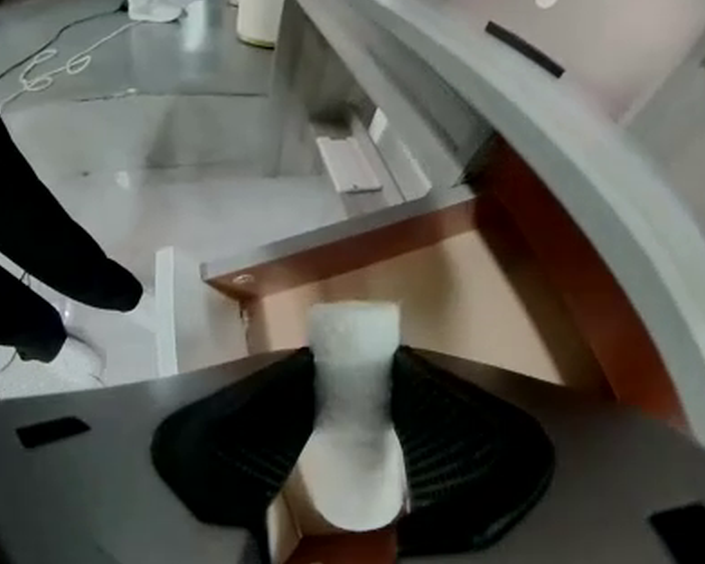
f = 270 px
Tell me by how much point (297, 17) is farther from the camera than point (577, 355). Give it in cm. 22.8
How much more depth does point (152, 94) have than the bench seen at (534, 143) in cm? 43.6
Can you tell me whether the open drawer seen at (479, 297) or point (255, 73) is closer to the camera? open drawer seen at (479, 297)
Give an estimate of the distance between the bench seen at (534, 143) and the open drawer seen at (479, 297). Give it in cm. 12.5
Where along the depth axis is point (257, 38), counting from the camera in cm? 74.4
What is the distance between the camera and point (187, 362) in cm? 12.5
